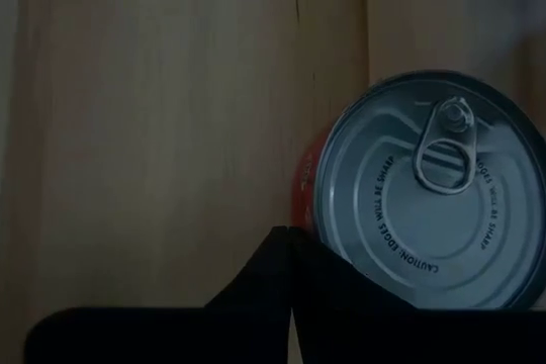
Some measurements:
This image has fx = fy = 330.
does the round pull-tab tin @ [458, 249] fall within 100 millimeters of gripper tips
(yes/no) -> yes
